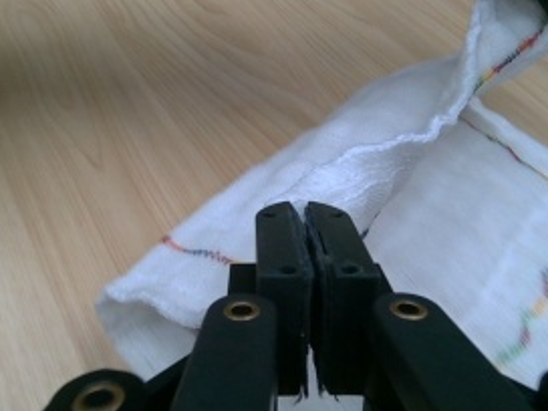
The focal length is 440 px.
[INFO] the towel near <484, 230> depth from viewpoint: 23.3 cm
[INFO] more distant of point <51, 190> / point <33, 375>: point <51, 190>
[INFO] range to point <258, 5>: 33.3 cm
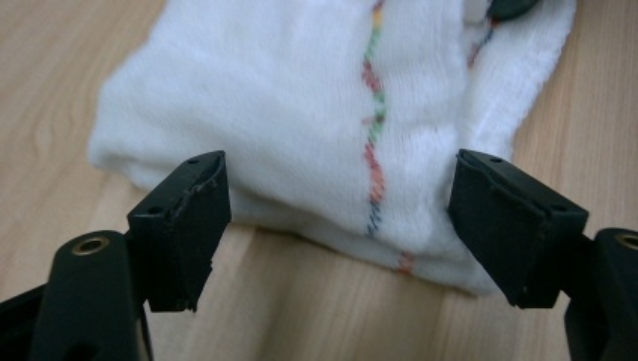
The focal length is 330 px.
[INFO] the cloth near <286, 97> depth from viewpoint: 10.0 cm
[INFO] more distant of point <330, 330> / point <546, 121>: point <546, 121>
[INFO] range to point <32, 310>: 5.9 cm
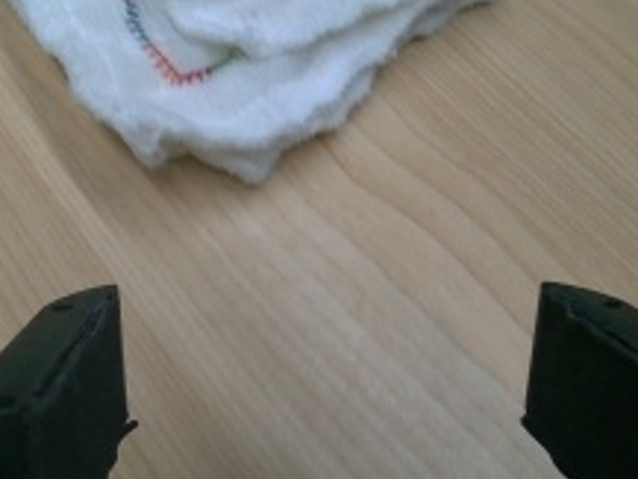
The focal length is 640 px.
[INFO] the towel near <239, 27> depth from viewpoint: 17.2 cm
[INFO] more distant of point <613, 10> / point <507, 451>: point <613, 10>
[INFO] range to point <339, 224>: 17.1 cm
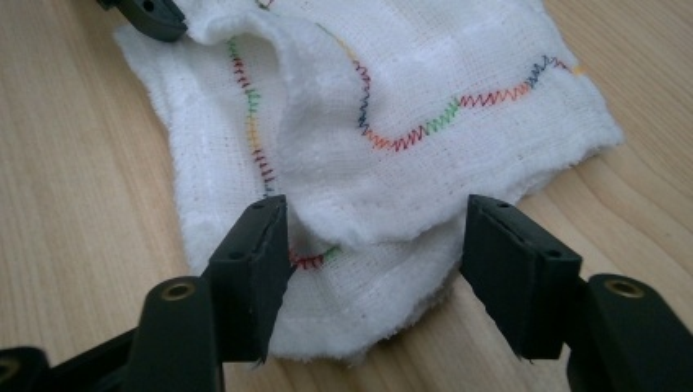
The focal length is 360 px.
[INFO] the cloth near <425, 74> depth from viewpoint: 12.1 cm
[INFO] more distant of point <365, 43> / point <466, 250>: point <365, 43>
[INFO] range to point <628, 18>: 16.6 cm
